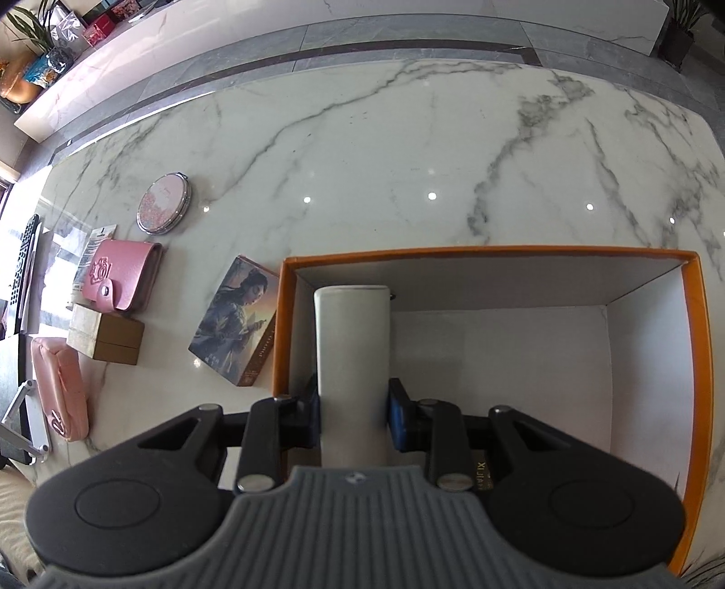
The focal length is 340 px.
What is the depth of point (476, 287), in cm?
18.0
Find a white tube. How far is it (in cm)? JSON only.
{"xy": [351, 316], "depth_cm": 11.6}
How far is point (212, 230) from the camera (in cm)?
27.1
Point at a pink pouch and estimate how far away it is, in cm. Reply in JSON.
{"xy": [122, 272], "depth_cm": 26.2}
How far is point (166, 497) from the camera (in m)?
0.05
